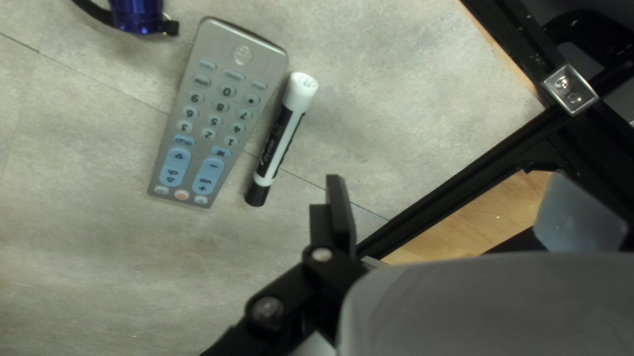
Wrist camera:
measured distance the point at (439, 230) to the point at (476, 271) (centimetres) = 30.6
the point at (71, 135) distance from viewpoint (centimetres) = 24.6
depth excess of the point at (216, 216) over the point at (414, 89) (centimetres) = 8.1
distance from the point at (541, 341) to the point at (414, 89) (centimetres) = 20.4
